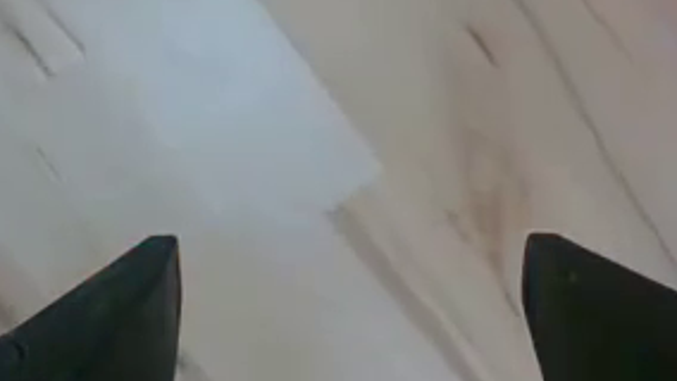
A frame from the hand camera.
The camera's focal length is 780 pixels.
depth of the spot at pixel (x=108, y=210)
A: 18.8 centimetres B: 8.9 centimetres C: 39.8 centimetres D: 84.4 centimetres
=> A
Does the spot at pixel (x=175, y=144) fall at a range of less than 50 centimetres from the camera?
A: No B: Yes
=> B
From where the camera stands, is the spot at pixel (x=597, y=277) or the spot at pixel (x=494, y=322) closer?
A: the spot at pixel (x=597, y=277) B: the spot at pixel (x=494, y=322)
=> A
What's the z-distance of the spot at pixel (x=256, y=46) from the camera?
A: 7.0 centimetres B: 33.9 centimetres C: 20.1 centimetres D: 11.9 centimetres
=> C
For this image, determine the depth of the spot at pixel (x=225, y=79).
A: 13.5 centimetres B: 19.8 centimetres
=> B
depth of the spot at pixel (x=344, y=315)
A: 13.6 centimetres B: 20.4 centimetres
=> B
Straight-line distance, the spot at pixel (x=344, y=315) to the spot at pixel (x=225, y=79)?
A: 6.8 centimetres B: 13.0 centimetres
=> A
